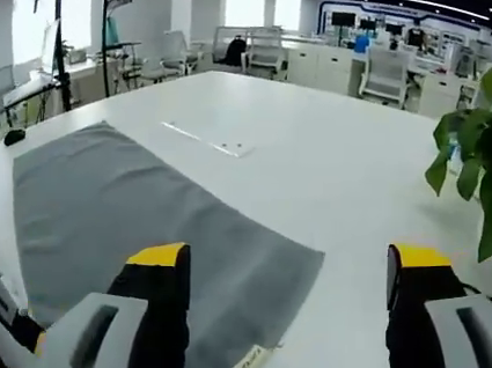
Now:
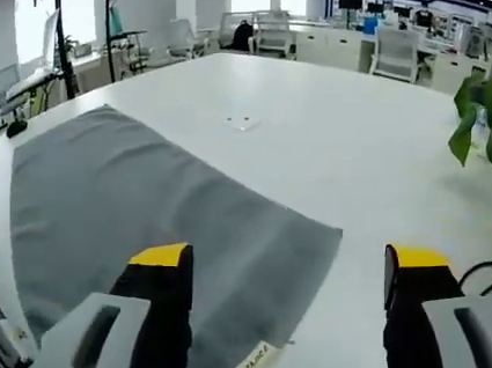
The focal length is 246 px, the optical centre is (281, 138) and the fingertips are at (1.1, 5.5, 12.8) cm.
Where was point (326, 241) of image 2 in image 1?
[310, 262]
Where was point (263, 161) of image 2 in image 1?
[255, 188]
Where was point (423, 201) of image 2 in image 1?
[399, 228]
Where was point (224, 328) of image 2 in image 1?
[221, 333]
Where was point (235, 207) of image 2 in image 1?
[230, 231]
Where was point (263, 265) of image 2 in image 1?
[255, 282]
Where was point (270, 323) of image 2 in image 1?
[262, 330]
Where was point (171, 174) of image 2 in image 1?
[171, 197]
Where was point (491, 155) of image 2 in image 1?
[461, 189]
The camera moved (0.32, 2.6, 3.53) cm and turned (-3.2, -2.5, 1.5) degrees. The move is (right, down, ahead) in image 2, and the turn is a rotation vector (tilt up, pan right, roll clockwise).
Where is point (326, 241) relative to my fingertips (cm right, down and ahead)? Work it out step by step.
In image 1: (310, 262)
Lens distortion: too large to triangulate
Estimated depth ≈ 23.3 cm
Right of the camera ≈ 4.6 cm
Down from the camera ≈ 10.5 cm
Offset = (right, down, depth) - fingertips = (4.6, 10.5, 23.3) - (1.1, 5.5, 12.8) = (3.5, 5.0, 10.5) cm
Would the fingertips close on that exact spot? no
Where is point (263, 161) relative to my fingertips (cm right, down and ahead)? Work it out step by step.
In image 1: (255, 188)
Lens distortion: too large to triangulate
Estimated depth ≈ 36.0 cm
Right of the camera = (x - centre x) × depth / focal length = (263 - 281) × 36.0 / 246 = -2.6 cm
Down from the camera = (y - centre y) × depth / focal length = (161 - 138) × 36.0 / 246 = 3.4 cm
Offset = (right, down, depth) - fingertips = (-2.6, 3.4, 36.0) - (1.1, 5.5, 12.8) = (-3.7, -2.1, 23.2) cm
Would the fingertips close on that exact spot? no
